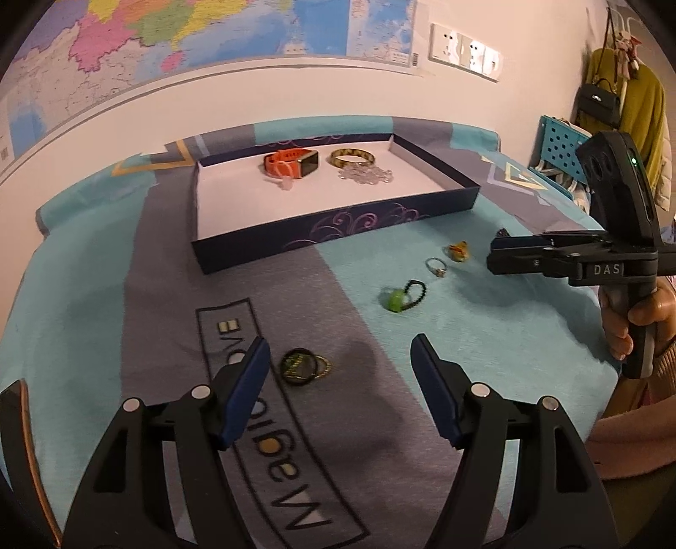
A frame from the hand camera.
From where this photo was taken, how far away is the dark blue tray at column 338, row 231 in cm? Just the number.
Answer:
21.1
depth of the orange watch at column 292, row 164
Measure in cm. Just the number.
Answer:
27.3
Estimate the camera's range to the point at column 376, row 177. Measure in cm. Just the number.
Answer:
29.4
